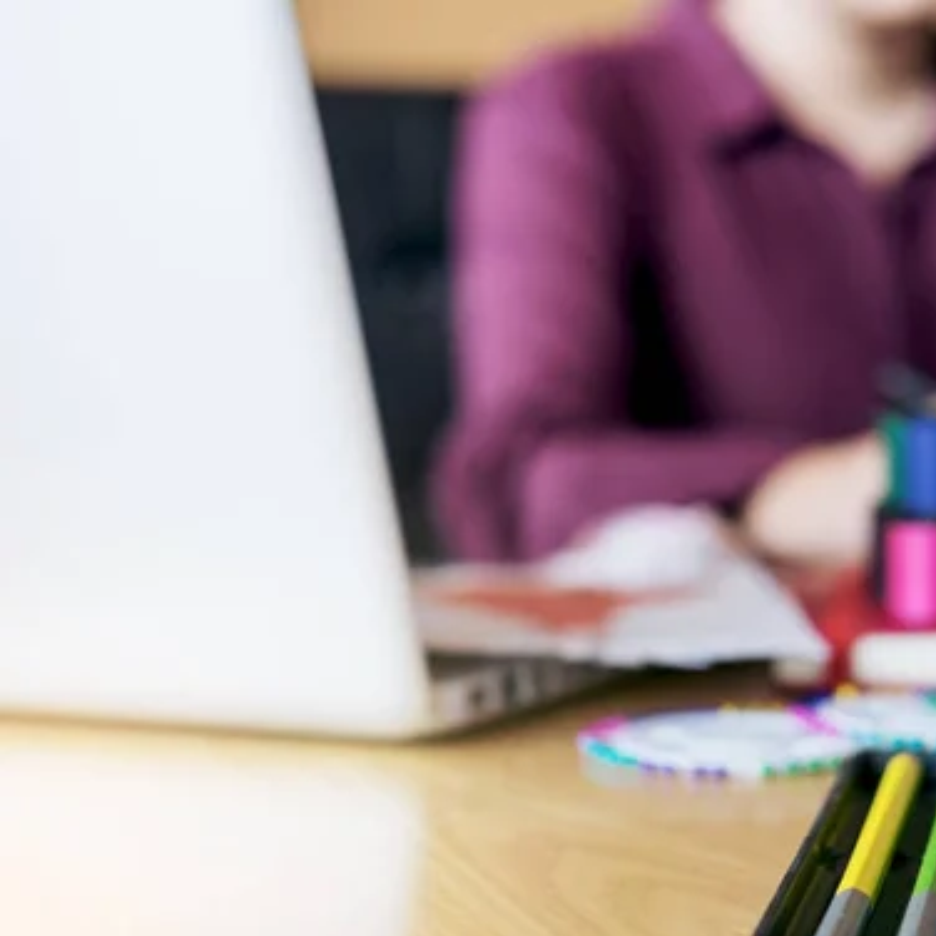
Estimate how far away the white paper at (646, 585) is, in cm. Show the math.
Endpoints: (415, 601), (800, 604)
Actual span ≈ 13.2 cm
Span in pixels = √((800 − 415)² + (604 − 601)²) = 385 px
Focal length ≈ 3410 px
Depth = focal length × actual span / span in pixels = 3410 × 13.2 / 385 = 116.9 cm
